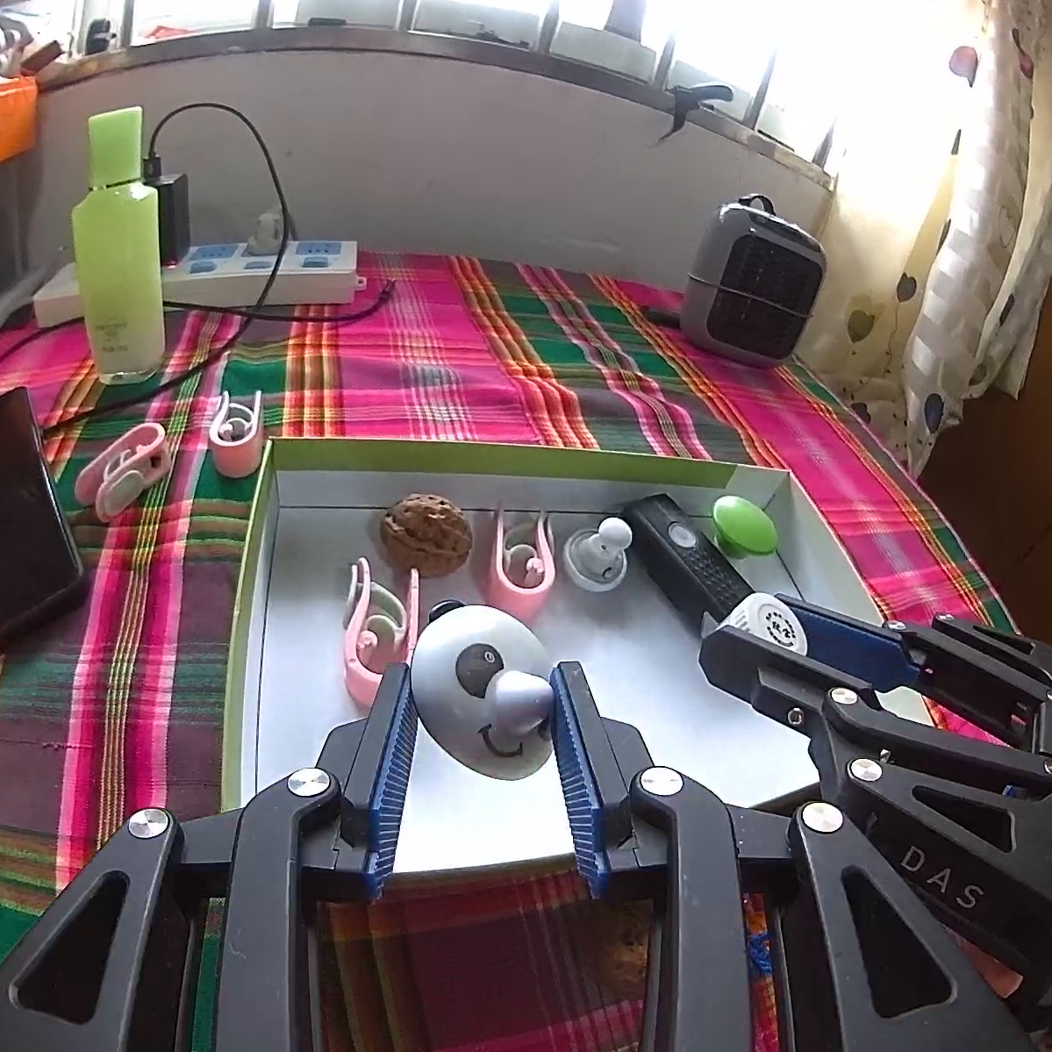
If a depth map placed the white panda toy at x=479, y=671 at the distance where the pink clip at x=132, y=465 really is, would the mapped distance for the white panda toy at x=479, y=671 be too low or too high? Answer in JSON. -> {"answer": "too high"}
Would a block dropped immediately to the image-right of the white panda toy at x=479, y=671 crowd the space between the white panda toy at x=479, y=671 and the pink clip at x=132, y=465? Answer in JSON. -> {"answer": "no"}
To crop this photo so the pink clip at x=132, y=465 is cut out but the white panda toy at x=479, y=671 stays in, which side should be trimmed: left or right? Answer in JSON. -> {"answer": "left"}
First claim: the white panda toy at x=479, y=671 is closer to the camera than the tall green bottle at x=118, y=219. Second claim: the tall green bottle at x=118, y=219 is closer to the camera than the white panda toy at x=479, y=671. Which should be rejected, the first claim or the second claim? Answer in JSON. -> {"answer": "the second claim"}
Sweeping your gaze up the frame from its lower edge, which would you notice first, the white panda toy at x=479, y=671 or the pink clip at x=132, y=465? Answer in JSON. -> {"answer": "the white panda toy"}
